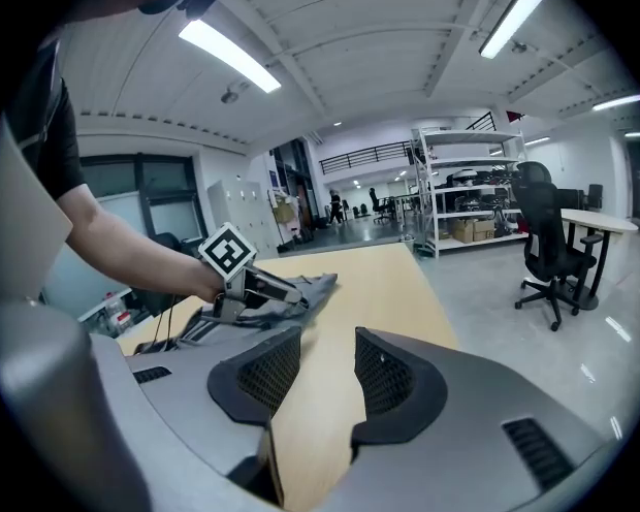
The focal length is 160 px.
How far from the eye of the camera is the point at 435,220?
1877 millimetres

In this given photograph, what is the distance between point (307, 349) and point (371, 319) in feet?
0.45

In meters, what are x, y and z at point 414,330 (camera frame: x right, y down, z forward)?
(0.163, 0.131, 0.230)

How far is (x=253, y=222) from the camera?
8.255ft

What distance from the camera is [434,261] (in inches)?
76.65

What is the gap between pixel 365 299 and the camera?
360 millimetres

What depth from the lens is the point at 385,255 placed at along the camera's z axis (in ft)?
2.01

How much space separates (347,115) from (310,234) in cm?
303.3

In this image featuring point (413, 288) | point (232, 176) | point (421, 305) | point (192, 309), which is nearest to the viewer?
point (421, 305)

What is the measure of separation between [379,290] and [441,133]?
2.61 m

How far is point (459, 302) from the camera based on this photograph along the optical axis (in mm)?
1090

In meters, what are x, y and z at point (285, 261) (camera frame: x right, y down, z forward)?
(-0.202, 0.033, 0.902)

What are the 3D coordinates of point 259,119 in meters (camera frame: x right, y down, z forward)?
(-1.078, -2.377, 2.112)

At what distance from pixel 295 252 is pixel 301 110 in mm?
2836

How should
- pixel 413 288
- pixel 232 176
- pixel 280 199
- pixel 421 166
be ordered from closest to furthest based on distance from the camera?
1. pixel 413 288
2. pixel 421 166
3. pixel 232 176
4. pixel 280 199

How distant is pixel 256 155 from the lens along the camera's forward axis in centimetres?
298.8

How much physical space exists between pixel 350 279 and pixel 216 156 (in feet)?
10.75

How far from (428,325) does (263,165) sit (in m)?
4.44

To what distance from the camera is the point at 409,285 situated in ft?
1.20

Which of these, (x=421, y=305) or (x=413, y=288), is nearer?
(x=421, y=305)

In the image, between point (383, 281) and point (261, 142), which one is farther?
point (261, 142)

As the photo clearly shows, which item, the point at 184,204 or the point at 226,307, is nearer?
the point at 226,307

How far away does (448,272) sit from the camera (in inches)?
62.67
